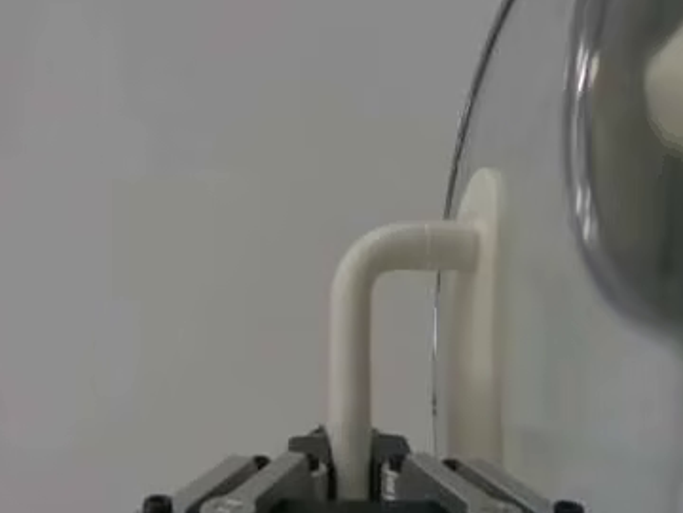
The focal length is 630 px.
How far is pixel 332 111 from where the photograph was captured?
572 millimetres

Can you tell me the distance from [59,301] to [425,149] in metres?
0.357

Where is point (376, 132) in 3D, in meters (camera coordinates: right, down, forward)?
(0.031, -0.112, 0.574)

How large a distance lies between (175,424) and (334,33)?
38.1 cm

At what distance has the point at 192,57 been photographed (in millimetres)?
565

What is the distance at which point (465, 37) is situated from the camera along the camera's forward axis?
583 mm

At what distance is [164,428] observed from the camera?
0.550 metres

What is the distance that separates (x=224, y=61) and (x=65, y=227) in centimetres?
20.5

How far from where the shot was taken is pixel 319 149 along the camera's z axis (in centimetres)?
57.0

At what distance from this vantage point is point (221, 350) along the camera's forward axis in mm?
556

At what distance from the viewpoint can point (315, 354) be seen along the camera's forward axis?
0.563 m

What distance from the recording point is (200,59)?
565 millimetres

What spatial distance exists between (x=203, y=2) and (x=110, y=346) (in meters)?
0.319

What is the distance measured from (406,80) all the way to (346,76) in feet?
0.182

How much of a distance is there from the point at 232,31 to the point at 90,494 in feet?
1.429

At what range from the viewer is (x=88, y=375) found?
0.546 metres

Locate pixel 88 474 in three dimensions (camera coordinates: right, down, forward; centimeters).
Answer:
(-22.8, 19.5, 54.3)

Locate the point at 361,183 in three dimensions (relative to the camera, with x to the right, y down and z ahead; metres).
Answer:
(0.017, -0.065, 0.571)
